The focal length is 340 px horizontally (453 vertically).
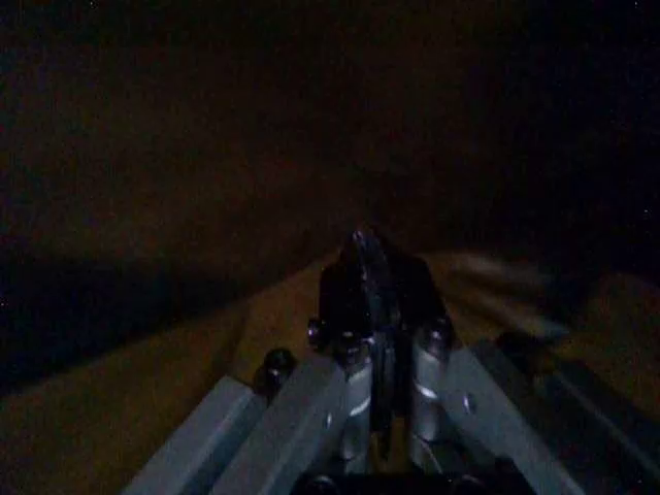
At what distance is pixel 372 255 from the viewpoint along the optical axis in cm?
12.1
